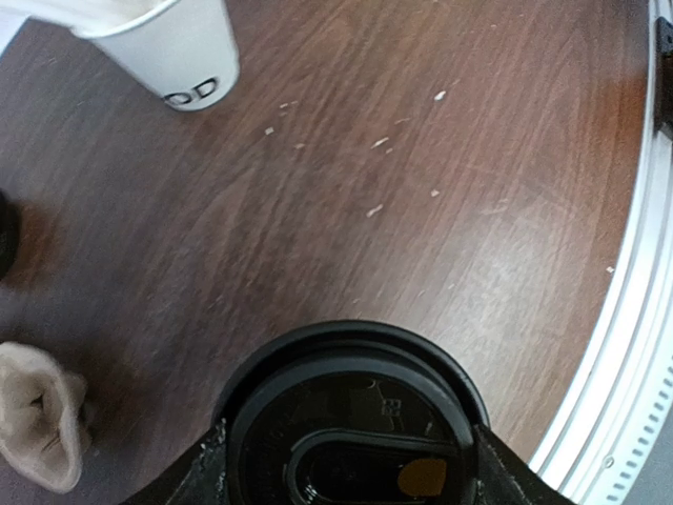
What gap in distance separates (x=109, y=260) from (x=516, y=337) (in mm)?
290

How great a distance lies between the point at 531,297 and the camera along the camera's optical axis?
0.713ft

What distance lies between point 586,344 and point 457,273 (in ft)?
0.383

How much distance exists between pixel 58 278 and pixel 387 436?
0.905ft

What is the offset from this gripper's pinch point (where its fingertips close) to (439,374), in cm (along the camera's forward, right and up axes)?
(0.2, 2.5, 2.1)

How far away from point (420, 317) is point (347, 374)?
135 millimetres

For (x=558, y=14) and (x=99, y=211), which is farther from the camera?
(x=558, y=14)

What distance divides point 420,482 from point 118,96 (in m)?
0.326

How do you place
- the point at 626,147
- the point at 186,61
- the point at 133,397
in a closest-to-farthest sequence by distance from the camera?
1. the point at 186,61
2. the point at 133,397
3. the point at 626,147

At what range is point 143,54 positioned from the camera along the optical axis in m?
0.147

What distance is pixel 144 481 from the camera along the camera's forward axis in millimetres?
202

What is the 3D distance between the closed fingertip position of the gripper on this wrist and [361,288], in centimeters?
13.0

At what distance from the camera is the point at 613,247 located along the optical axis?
0.221 metres

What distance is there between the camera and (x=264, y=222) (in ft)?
0.727

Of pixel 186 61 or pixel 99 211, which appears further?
pixel 99 211

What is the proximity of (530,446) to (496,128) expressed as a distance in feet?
0.756

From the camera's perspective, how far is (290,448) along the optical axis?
0.273 feet

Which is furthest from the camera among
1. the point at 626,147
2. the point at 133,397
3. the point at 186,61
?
the point at 626,147

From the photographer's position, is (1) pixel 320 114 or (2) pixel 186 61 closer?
(2) pixel 186 61

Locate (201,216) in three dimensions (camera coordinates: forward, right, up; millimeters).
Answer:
(222, -96, 31)

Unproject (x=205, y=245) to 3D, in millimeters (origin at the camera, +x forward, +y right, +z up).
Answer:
(220, -92, 11)

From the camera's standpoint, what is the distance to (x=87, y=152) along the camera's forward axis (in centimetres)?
22.7

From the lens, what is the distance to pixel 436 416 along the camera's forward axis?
8.5 centimetres

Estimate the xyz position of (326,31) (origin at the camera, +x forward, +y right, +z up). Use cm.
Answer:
(23.7, -1.5, 18.2)

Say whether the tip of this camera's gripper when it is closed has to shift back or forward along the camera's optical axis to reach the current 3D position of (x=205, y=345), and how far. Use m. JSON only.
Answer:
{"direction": "forward", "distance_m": 0.121}

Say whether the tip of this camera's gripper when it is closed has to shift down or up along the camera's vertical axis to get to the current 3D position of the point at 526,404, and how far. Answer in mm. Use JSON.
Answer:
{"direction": "down", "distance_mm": 44}

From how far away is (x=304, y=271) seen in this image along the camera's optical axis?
0.717 feet
